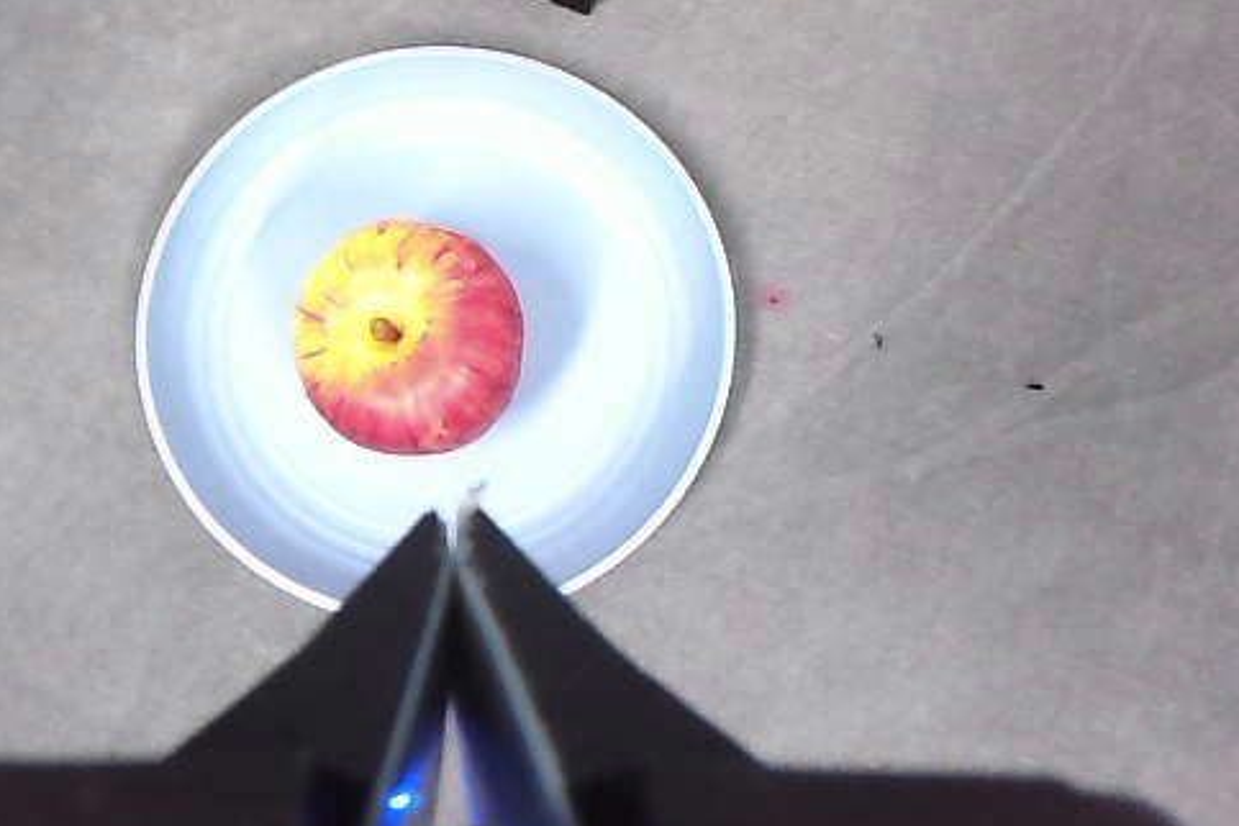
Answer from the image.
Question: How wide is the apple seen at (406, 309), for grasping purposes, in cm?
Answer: ~6.9 cm

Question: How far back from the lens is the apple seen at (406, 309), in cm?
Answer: ~34.4 cm

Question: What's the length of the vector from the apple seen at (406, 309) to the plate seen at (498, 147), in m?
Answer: ~0.106 m

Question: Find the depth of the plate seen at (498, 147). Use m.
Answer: ~0.425 m

